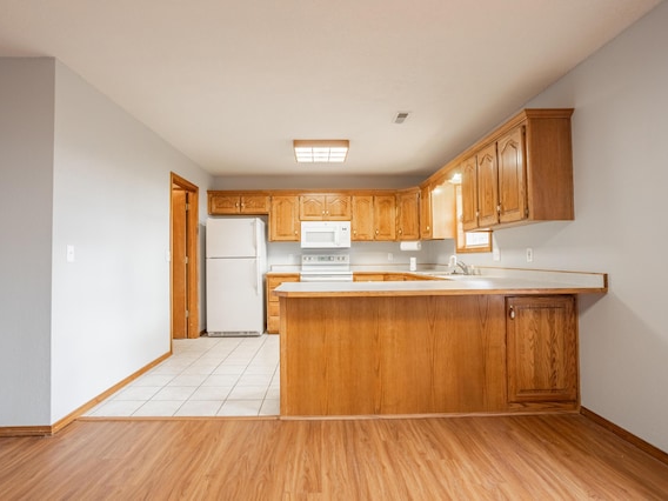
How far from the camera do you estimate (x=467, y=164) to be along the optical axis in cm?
349

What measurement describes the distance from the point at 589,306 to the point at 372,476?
1816 millimetres

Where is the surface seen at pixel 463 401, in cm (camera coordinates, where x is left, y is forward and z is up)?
(-90, 244, -105)

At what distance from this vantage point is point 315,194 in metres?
5.39

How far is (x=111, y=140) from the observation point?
2.92 metres

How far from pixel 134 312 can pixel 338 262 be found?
121 inches

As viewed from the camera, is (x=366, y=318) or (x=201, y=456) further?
(x=366, y=318)

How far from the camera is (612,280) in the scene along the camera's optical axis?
2.20 meters

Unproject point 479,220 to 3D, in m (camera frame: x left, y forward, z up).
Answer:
(-1.34, 3.26, 0.28)

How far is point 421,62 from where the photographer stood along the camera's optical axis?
2.38 m

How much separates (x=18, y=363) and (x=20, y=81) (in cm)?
183

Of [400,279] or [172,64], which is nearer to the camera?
[172,64]

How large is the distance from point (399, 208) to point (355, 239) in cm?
82

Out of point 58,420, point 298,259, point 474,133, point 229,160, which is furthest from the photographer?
point 298,259

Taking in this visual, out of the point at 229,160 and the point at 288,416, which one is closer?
the point at 288,416

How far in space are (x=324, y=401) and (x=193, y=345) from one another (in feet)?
8.99

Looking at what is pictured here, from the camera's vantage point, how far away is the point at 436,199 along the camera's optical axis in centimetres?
471

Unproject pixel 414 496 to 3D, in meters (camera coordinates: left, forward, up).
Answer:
(-0.37, 1.61, -1.12)

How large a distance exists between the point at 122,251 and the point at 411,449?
2.79 m

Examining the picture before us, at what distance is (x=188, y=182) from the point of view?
4.56 meters

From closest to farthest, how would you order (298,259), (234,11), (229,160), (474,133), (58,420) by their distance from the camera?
(234,11) < (58,420) < (474,133) < (229,160) < (298,259)

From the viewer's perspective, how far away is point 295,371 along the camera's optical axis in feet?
7.89

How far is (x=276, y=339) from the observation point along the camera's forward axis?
476 cm
